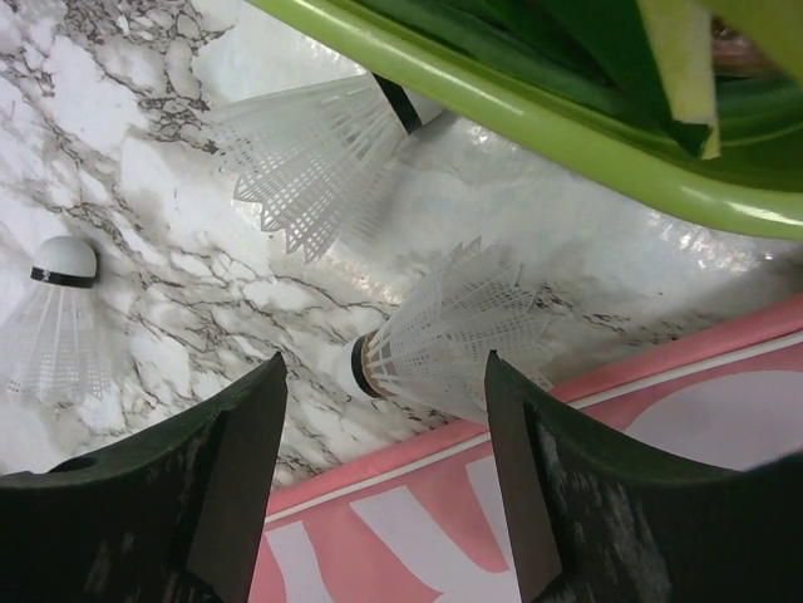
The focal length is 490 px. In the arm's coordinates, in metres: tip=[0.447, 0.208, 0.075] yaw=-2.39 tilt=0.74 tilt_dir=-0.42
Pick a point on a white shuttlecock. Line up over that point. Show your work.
White shuttlecock: at (469, 308)
Where the gripper would land: (420, 338)
Error right in the picture ~ 0.014 m
Error up in the picture ~ 0.009 m
Picture right, in the arm's axes = (cos(yaw), sin(yaw)) = (cos(-2.39), sin(-2.39)) = (-0.731, -0.683)
Picture up, in the arm's axes = (-sin(yaw), cos(yaw)) = (0.683, -0.731)
Move = error right * picture right + error up * picture up = 0.014 * (-0.731, -0.683) + 0.009 * (0.683, -0.731) = (-0.004, -0.016) m
Goal = tip + move = (0.447, 0.208) + (-0.004, -0.016) = (0.443, 0.192) m
Distance to move = sqrt((-0.004)**2 + (-0.016)**2) = 0.016 m
Lined up to begin with (within 0.02 m)? 0.016 < 0.02, so yes
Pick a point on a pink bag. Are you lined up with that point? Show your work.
Pink bag: at (403, 524)
Where the gripper would land: (420, 338)
Error right in the picture ~ -0.009 m
Error up in the picture ~ -0.081 m
Picture right, in the arm's axes = (cos(yaw), sin(yaw)) = (cos(-2.39), sin(-2.39)) = (-0.731, -0.683)
Picture up, in the arm's axes = (-sin(yaw), cos(yaw)) = (0.683, -0.731)
Move = error right * picture right + error up * picture up = -0.009 * (-0.731, -0.683) + (-0.081) * (0.683, -0.731) = (-0.049, 0.065) m
Goal = tip + move = (0.447, 0.208) + (-0.049, 0.065) = (0.398, 0.273) m
Distance to move = sqrt((-0.049)**2 + 0.065**2) = 0.081 m
Lined up (within 0.02 m)? 0.081 >= 0.02, so no
